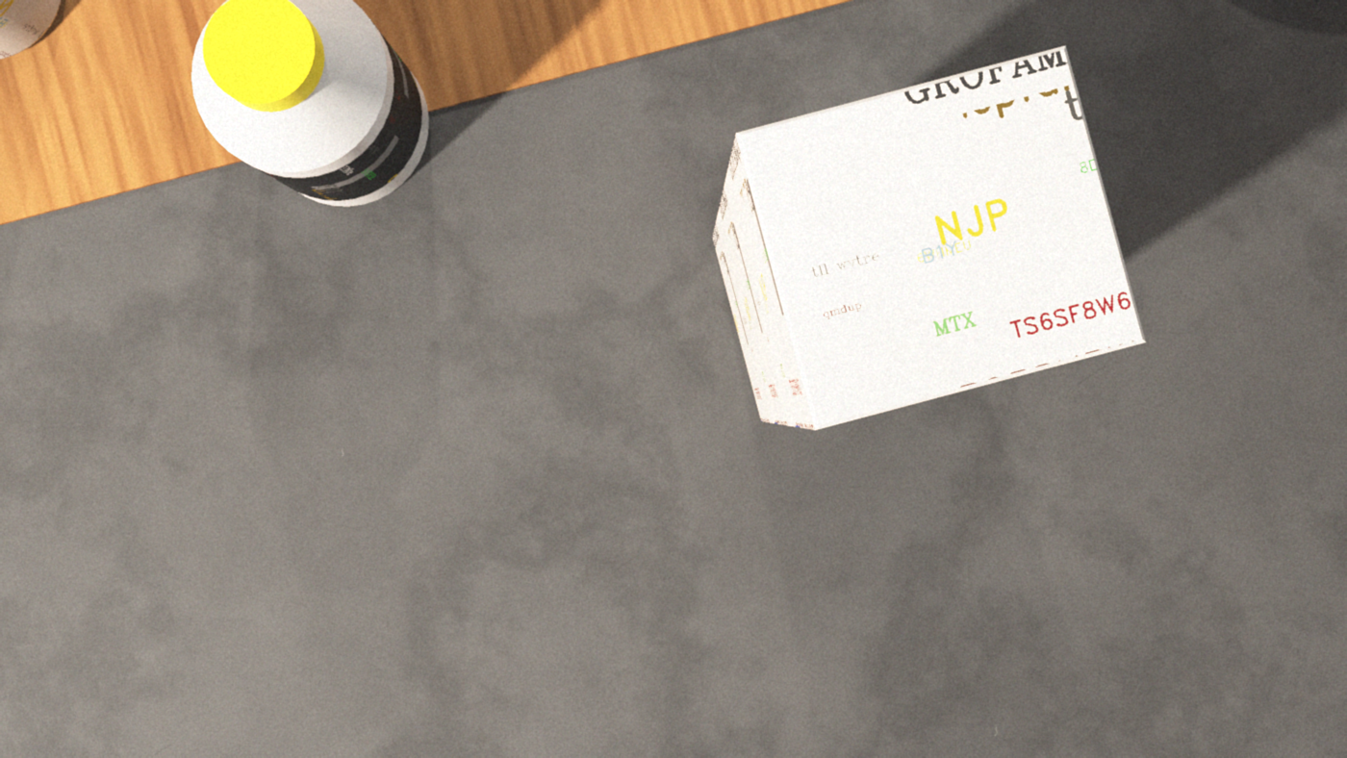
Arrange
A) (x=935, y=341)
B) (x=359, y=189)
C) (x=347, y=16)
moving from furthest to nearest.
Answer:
(x=359, y=189)
(x=347, y=16)
(x=935, y=341)

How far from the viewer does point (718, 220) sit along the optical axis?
1.628 feet

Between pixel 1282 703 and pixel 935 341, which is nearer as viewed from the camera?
pixel 935 341

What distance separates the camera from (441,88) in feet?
1.82

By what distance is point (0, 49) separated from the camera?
542mm

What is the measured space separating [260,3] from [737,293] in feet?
0.53

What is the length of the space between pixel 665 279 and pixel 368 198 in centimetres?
10.3

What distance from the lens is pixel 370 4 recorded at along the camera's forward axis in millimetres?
557

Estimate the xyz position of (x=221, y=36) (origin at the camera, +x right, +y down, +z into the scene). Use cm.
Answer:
(-12.1, -9.2, 44.0)

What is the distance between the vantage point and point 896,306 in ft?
1.12

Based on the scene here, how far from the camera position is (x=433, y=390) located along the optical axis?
0.56 m

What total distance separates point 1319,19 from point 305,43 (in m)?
0.34

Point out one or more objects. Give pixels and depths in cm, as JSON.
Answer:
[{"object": "bottle", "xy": [311, 97], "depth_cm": 45.5}]

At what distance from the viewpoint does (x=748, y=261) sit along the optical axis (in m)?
0.41

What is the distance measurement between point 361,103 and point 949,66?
20.5 centimetres

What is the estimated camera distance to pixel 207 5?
0.56 metres

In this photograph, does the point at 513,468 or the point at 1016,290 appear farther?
the point at 513,468

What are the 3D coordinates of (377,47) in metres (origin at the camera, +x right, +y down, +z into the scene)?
(-0.085, -0.095, 0.473)
